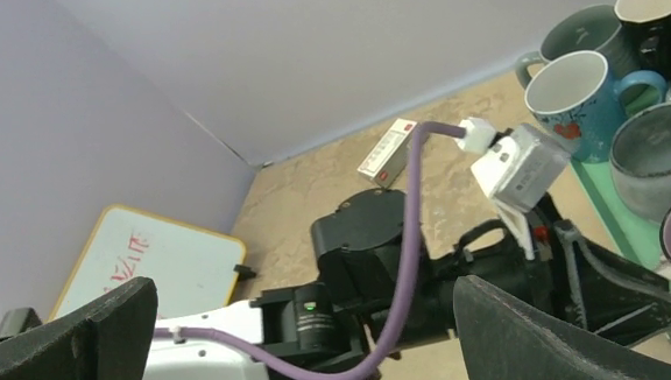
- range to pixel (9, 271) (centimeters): 78.7
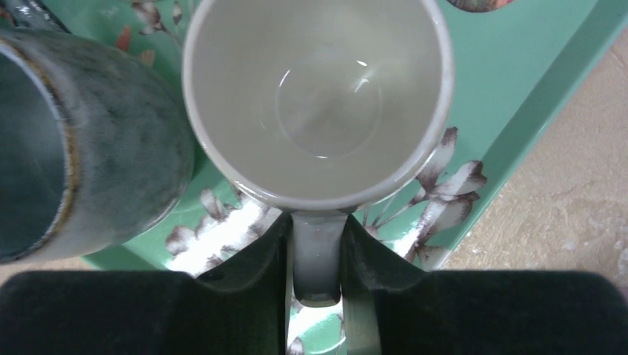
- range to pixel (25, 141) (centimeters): 16.0
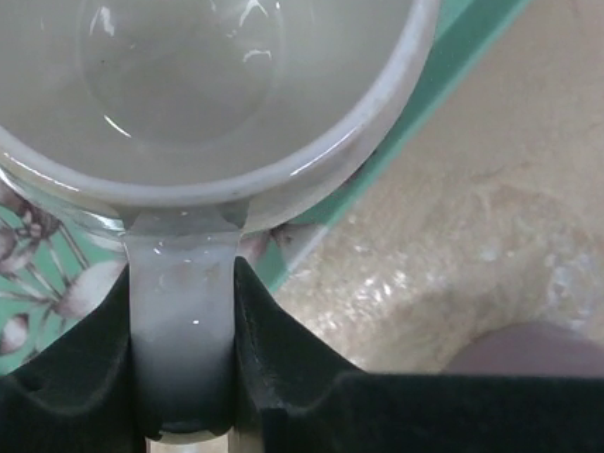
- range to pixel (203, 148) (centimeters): 13.9
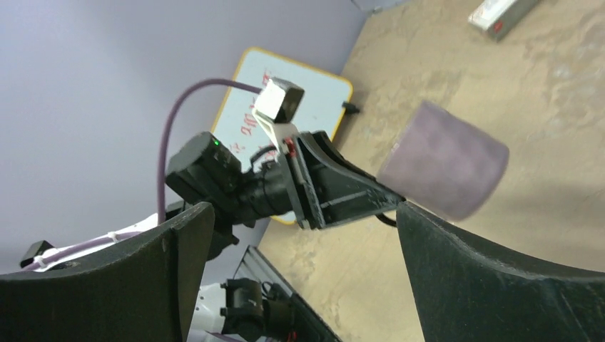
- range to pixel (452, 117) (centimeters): 25.9
